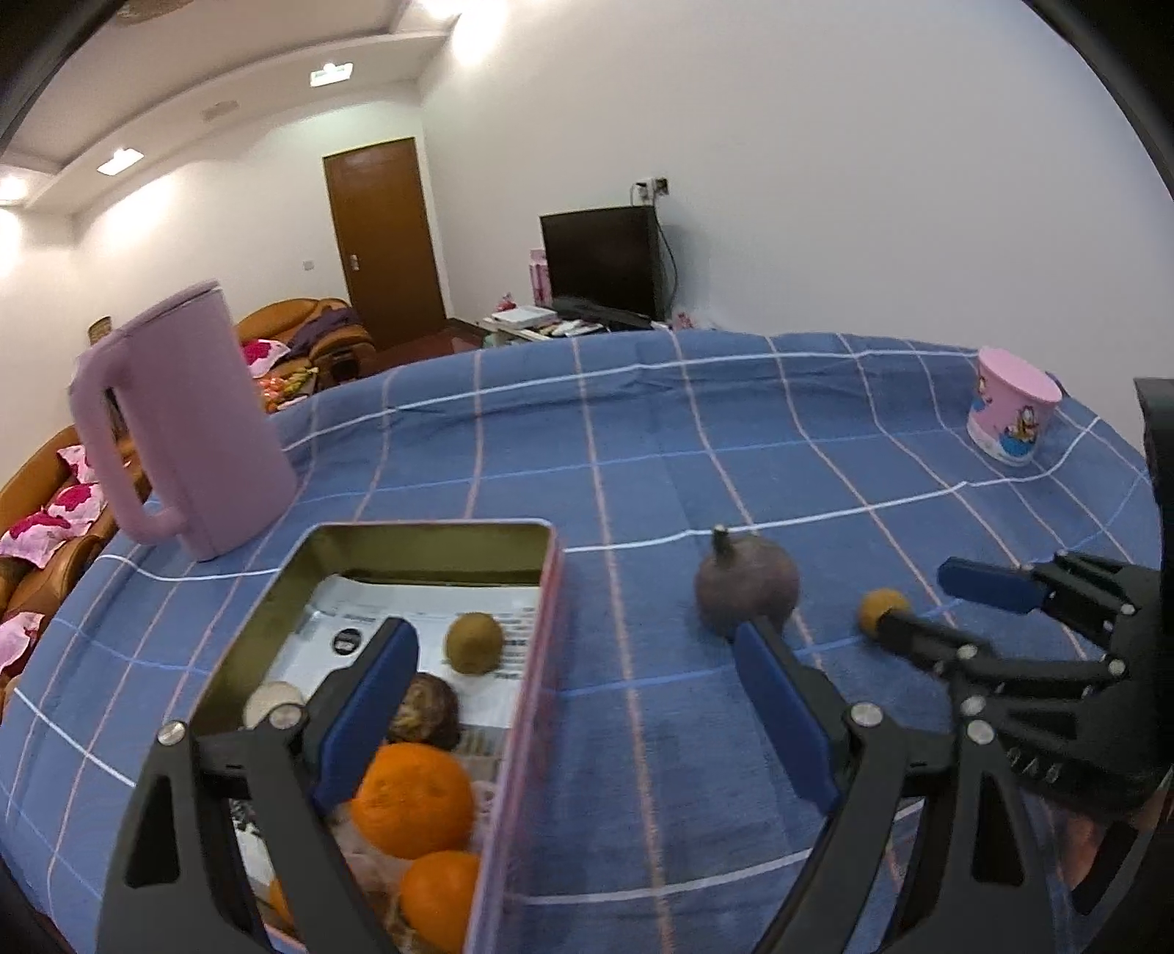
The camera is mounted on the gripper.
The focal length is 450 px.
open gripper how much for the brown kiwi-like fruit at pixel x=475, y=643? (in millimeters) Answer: 27 millimeters
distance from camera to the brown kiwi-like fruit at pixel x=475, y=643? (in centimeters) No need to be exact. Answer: 19 centimeters
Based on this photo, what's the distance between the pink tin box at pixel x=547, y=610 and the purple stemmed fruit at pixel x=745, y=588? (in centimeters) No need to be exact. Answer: 8 centimeters
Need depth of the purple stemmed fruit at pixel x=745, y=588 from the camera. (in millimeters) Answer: 174 millimeters
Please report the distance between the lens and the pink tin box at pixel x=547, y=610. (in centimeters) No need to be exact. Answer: 17 centimeters
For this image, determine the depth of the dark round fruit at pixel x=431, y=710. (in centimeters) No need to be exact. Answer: 16 centimeters
